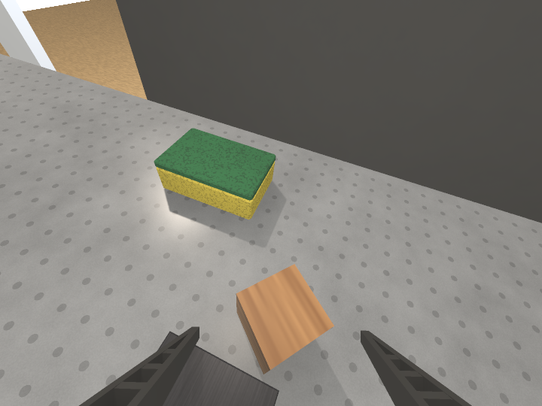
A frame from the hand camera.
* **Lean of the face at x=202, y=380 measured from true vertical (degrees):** 90 deg
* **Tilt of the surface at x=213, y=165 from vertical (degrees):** 90 deg
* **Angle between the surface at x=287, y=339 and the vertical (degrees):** 90 deg
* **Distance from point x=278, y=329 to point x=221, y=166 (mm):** 132 mm
